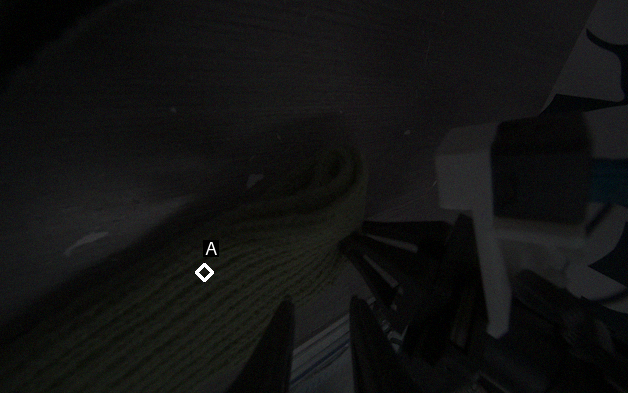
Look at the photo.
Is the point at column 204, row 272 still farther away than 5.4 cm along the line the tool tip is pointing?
No.
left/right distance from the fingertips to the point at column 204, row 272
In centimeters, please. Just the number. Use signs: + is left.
+6.0
